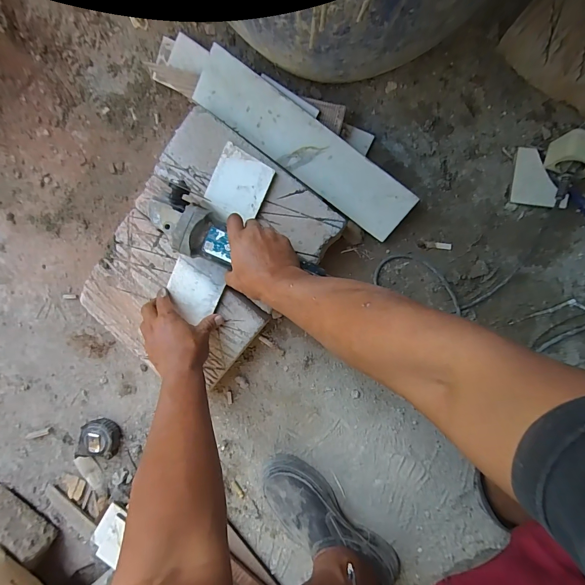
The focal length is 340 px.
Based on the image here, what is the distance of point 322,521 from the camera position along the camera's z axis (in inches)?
21.53

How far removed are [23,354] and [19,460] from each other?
22.3 cm

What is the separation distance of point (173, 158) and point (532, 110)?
0.580 m

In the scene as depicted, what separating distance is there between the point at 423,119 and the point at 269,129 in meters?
0.254

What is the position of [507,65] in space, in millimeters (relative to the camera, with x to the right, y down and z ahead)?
(335, -354, 535)

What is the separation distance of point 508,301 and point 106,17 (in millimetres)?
839

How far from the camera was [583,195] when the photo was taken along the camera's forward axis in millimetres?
548

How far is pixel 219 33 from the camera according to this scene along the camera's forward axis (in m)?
0.572

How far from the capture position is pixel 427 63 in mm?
540

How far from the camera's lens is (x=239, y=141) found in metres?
0.533

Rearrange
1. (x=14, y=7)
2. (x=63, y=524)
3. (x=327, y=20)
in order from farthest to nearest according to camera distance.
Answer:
(x=63, y=524) > (x=14, y=7) > (x=327, y=20)

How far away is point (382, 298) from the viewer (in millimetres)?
303

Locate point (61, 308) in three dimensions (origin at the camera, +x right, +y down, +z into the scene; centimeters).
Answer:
(-45.6, 3.2, 67.8)

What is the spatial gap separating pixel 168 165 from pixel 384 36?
1.176 feet

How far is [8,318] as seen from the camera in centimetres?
69.1

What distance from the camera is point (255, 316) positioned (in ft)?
1.849

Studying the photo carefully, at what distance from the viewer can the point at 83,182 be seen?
2.131 ft

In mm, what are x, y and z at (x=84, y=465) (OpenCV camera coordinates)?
(-414, 346, 683)

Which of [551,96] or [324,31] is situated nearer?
[324,31]

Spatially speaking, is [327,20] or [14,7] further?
[14,7]

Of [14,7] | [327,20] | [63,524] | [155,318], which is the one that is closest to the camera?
[327,20]

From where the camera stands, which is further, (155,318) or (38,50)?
(38,50)

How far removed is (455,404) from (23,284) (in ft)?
2.602
